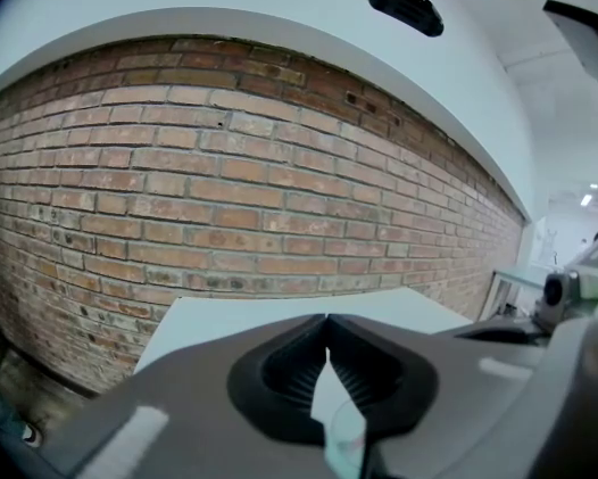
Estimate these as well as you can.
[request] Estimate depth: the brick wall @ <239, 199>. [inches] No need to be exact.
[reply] The camera sees the brick wall @ <239, 199> at a depth of 16in.
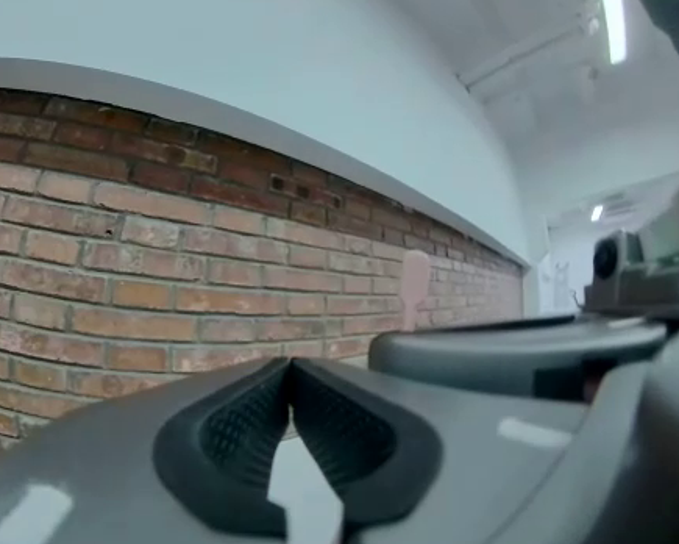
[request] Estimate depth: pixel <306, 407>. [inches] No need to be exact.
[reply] The camera sees pixel <306, 407> at a depth of 4in.
